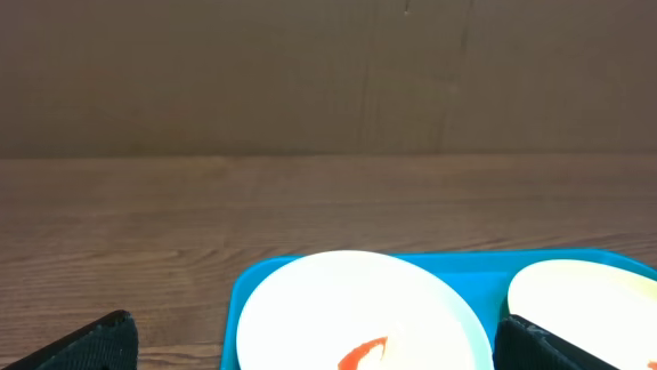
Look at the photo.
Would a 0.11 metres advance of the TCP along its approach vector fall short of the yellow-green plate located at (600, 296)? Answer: yes
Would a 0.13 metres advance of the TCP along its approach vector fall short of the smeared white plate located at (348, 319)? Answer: yes
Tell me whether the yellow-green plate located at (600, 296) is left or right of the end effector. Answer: right
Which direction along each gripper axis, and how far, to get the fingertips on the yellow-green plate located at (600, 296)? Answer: right: 0.263 metres, then down: 0.157 metres, then forward: 0.195 metres
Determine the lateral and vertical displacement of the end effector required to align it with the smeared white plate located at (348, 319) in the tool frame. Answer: right: 0.027 metres, then down: 0.153 metres
